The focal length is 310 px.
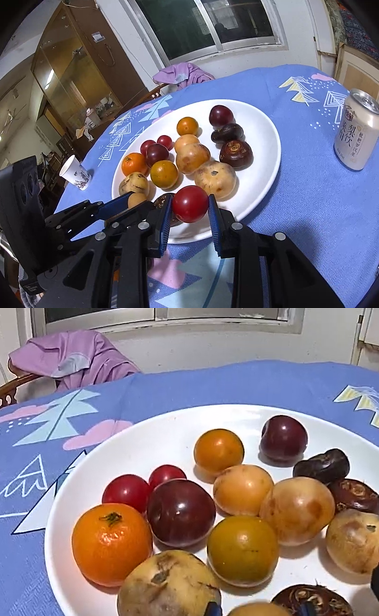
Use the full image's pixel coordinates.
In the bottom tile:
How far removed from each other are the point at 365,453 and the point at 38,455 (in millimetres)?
321

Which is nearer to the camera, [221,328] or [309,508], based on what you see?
[309,508]

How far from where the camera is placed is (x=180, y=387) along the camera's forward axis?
0.424 m

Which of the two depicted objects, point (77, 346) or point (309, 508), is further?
point (77, 346)

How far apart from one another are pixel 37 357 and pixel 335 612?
42.12 inches

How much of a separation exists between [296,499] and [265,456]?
0.108m

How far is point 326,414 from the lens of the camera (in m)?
0.360

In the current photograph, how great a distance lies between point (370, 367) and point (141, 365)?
3.491 ft

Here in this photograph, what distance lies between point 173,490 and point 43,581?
0.106m

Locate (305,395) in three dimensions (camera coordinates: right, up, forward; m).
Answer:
(0.153, 0.097, 0.405)

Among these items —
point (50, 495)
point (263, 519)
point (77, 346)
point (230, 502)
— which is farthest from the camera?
point (77, 346)

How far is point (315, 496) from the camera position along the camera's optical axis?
16.0 cm

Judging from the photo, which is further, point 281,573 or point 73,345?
point 73,345

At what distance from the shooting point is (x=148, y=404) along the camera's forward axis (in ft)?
1.248

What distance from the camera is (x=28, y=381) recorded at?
0.949 metres

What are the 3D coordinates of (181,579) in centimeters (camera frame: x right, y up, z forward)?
(-0.4, -4.7, 12.0)

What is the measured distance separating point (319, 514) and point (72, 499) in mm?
154

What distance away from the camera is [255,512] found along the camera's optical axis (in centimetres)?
18.9

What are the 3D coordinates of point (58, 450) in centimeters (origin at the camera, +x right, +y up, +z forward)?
(-14.1, 1.9, 31.7)

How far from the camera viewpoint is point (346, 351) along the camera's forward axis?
129.3cm

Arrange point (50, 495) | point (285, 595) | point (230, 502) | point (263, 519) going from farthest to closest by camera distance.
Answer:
point (50, 495)
point (230, 502)
point (263, 519)
point (285, 595)

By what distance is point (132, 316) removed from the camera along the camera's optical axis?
4.107 feet

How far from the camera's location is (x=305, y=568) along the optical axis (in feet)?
0.547
